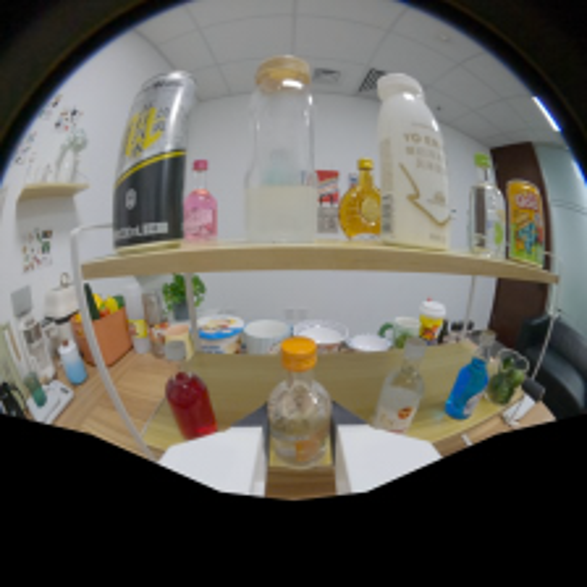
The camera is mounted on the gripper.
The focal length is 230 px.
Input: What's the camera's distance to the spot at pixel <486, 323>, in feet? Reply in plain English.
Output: The image puts the spot at pixel <486, 323> at a depth of 7.2 feet.
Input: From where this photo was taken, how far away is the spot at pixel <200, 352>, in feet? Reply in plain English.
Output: The range from the camera to the spot at pixel <200, 352> is 1.1 feet.
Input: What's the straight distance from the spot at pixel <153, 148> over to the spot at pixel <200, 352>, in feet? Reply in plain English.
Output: In the real scene, the spot at pixel <153, 148> and the spot at pixel <200, 352> are separated by 1.0 feet, point to point.
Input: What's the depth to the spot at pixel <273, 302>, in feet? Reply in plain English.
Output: The spot at pixel <273, 302> appears at a camera distance of 6.7 feet.
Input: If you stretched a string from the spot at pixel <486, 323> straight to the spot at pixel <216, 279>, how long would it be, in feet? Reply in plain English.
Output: The spot at pixel <486, 323> and the spot at pixel <216, 279> sit about 10.8 feet from each other.
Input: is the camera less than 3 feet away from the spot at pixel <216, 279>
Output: No.
